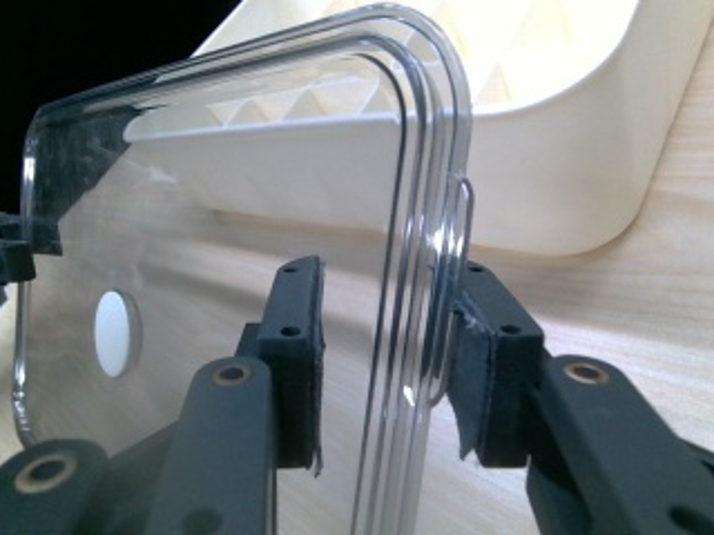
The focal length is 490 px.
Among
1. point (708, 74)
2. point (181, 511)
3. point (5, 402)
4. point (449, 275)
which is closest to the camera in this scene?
point (181, 511)

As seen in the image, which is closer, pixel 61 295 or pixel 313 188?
pixel 313 188

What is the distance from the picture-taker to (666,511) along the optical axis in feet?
0.158

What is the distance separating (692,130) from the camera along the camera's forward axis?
0.621 feet

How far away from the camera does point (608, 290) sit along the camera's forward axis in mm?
167

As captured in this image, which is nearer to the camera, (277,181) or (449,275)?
(449,275)

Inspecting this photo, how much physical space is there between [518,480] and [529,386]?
84 millimetres

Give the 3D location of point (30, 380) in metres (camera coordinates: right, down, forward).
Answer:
(-0.204, 0.070, 0.290)

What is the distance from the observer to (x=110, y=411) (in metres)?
0.258

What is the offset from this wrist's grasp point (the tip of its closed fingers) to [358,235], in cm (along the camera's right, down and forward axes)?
(-0.4, -2.5, 13.0)

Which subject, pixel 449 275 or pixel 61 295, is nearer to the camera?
pixel 449 275

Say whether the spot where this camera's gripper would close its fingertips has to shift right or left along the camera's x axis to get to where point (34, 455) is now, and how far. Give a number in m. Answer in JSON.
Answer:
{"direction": "left", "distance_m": 0.042}

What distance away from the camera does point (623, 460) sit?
0.055 metres

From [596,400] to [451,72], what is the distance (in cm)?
6.2

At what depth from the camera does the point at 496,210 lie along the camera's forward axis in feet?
0.565

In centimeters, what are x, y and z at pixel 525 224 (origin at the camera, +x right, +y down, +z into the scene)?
(5.8, -1.5, 17.2)

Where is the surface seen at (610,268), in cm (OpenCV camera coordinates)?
(8.7, 0.0, 17.1)

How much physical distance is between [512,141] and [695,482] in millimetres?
105

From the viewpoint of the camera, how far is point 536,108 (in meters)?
0.127

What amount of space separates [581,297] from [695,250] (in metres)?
0.037

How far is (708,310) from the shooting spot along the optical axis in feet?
0.485

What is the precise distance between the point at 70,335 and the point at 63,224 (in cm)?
6.8

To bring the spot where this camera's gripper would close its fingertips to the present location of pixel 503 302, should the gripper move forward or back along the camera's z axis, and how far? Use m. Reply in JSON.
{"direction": "back", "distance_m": 0.026}

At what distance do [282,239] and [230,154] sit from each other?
2.30 inches

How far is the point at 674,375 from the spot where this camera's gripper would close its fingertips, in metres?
0.095

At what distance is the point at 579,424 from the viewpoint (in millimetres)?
61

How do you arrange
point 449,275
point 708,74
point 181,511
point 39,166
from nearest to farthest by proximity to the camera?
point 181,511 < point 449,275 < point 708,74 < point 39,166
